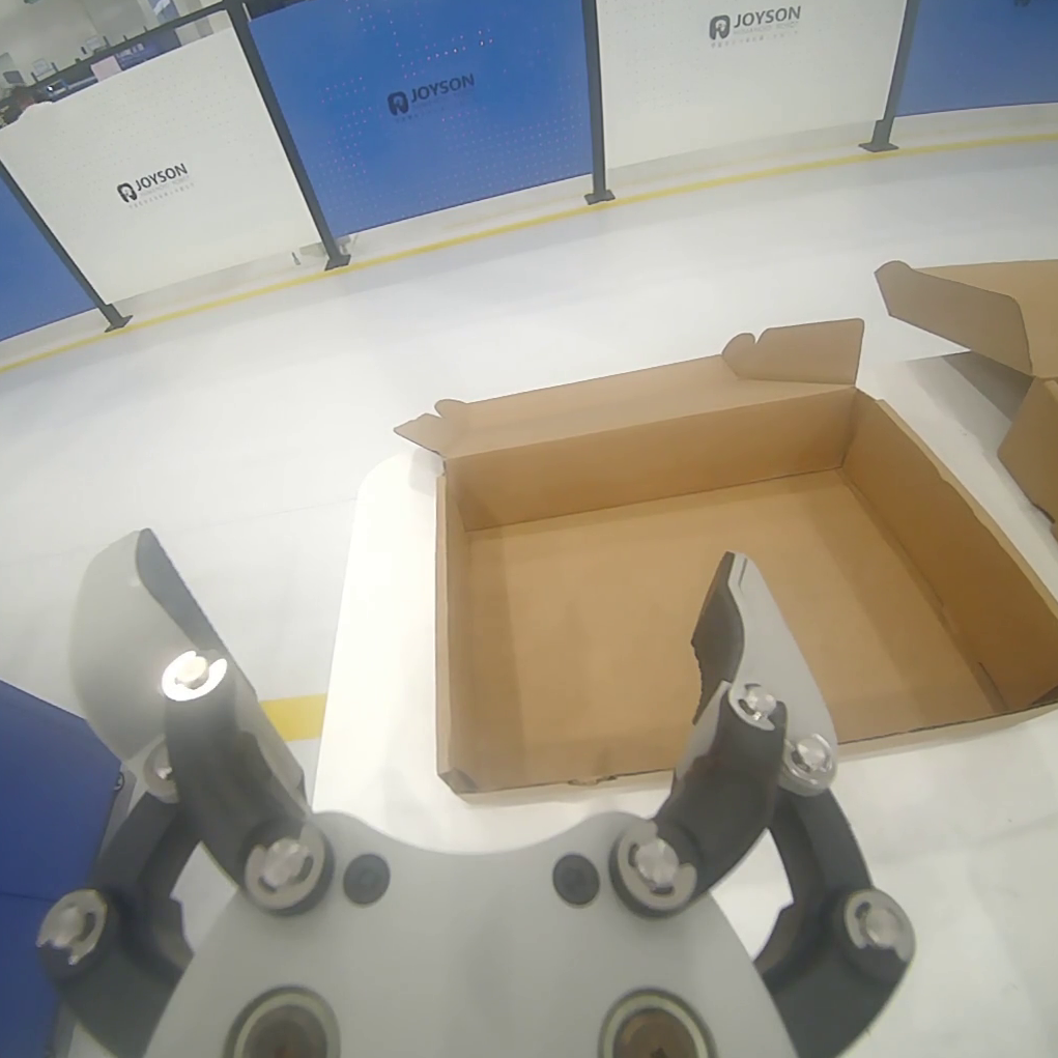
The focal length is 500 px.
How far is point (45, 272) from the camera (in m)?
2.711
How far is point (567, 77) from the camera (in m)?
2.225
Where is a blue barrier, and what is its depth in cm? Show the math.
Position in the image: (419, 101)
Endpoints: (288, 125), (584, 51)
Size in pixels = √((584 - 288)² + (125 - 51)²) = 305 px
Physical size ≈ 143.9 cm
Depth = focal length × physical size / size in pixels = 500 × 143.9 / 305 = 235.9 cm
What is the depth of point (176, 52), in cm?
202.2
